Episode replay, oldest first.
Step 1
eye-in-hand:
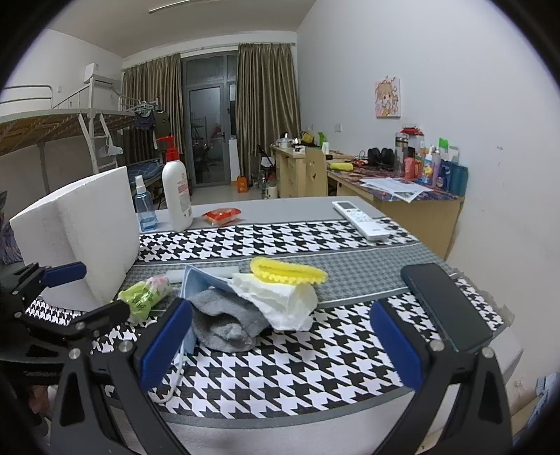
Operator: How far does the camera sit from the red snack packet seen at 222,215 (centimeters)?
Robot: The red snack packet seen at 222,215 sits about 42.7 centimetres away.
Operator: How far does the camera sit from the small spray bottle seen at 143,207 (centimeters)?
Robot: Maybe 41.1 centimetres.
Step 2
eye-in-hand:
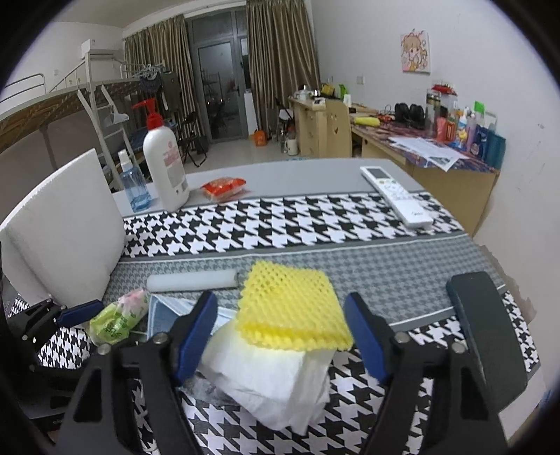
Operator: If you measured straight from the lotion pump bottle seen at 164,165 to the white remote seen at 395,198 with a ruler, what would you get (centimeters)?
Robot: It comes to 36.2 centimetres.
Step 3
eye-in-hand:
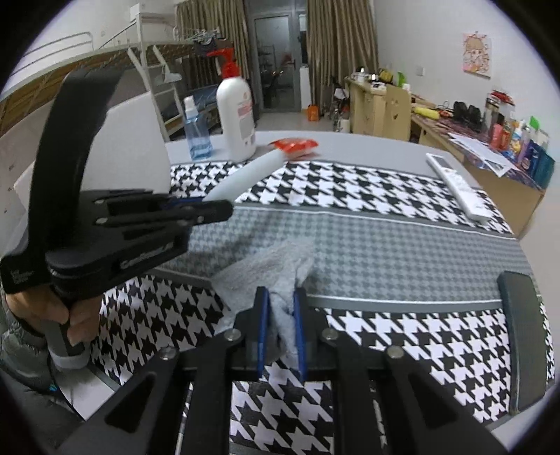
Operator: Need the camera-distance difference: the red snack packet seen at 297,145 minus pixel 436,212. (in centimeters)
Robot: 9.5 centimetres farther.
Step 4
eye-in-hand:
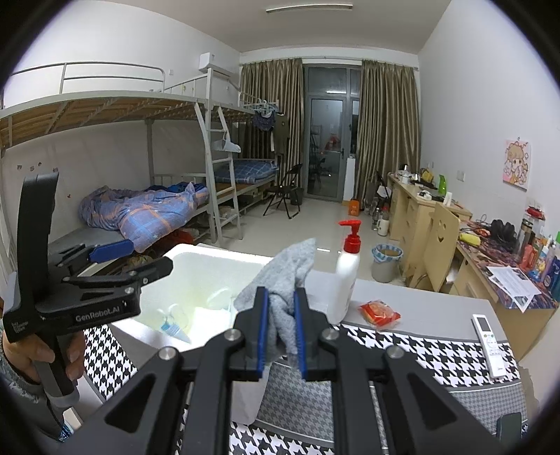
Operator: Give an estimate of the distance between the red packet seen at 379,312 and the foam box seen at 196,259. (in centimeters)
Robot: Close to 34.8 centimetres.
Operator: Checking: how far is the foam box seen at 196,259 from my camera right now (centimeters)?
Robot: About 29.7 centimetres from the camera.
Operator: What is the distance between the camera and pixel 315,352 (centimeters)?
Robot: It's about 7.1 centimetres away.
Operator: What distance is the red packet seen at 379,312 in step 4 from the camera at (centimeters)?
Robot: About 37.4 centimetres.
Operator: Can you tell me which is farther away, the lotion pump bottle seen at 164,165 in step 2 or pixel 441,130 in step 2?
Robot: It would be pixel 441,130 in step 2.
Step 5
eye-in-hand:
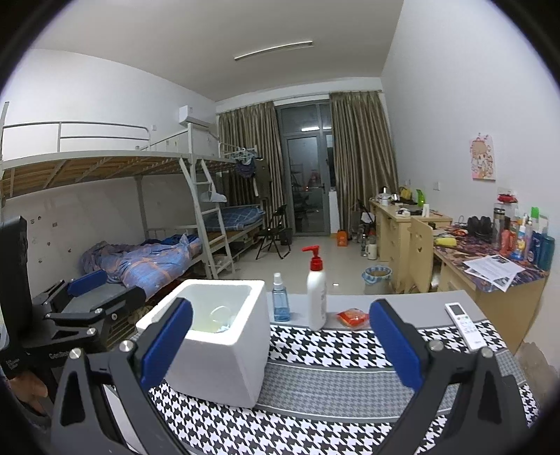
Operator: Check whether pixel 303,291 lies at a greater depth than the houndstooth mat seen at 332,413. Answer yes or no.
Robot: yes
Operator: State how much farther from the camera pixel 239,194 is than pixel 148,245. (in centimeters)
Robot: Estimated 232.4 centimetres.
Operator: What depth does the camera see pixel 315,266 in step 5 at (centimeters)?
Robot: It's 44.8 centimetres away.
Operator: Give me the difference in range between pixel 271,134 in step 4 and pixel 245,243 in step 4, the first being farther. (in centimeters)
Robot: Depth difference is 88.3 centimetres.
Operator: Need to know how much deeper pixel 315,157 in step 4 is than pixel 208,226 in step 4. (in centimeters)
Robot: Estimated 133.7 centimetres.
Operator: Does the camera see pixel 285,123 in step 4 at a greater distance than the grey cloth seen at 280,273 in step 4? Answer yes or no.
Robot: yes
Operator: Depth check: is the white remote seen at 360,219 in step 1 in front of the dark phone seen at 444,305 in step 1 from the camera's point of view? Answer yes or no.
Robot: no
